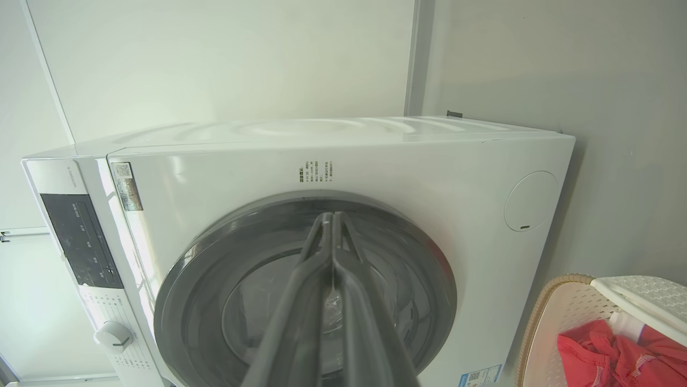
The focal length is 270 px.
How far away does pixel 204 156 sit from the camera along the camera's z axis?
0.29 metres

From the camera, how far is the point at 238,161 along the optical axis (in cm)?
29.4

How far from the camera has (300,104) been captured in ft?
2.78

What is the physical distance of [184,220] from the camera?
1.017 ft

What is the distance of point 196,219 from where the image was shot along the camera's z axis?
0.31 meters

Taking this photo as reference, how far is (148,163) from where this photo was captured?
0.28 m
